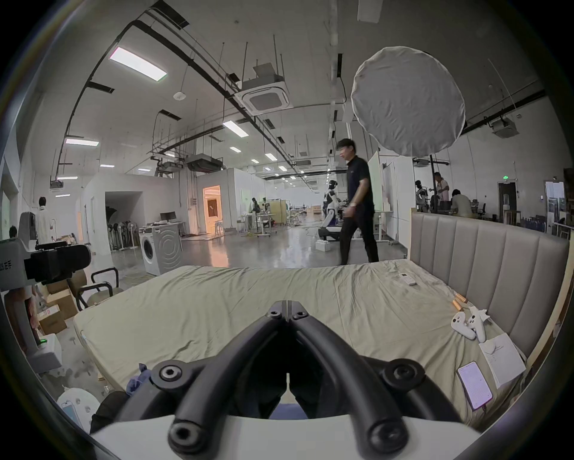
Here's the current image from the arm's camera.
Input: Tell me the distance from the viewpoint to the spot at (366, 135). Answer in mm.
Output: Close to 5293 mm.
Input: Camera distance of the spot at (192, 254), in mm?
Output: The spot at (192, 254) sits about 3994 mm away.
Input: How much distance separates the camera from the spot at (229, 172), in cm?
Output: That's 720.4 cm.
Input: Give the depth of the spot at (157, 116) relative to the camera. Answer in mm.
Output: Somewhere near 4424 mm.
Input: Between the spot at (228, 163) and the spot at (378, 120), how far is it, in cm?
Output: approx 814.8 cm
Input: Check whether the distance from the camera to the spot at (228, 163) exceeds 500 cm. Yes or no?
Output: Yes
